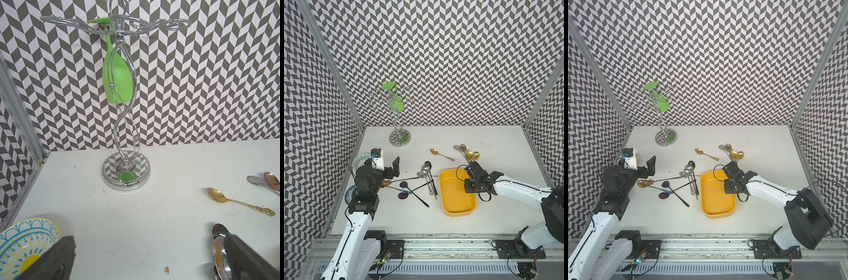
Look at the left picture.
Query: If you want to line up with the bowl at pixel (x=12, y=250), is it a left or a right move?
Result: With the gripper as reference, the bowl at pixel (x=12, y=250) sits to the left.
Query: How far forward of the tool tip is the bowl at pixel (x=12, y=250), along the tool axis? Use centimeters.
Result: The forward offset of the bowl at pixel (x=12, y=250) from the gripper's fingertips along the tool axis is 11.6 centimeters.
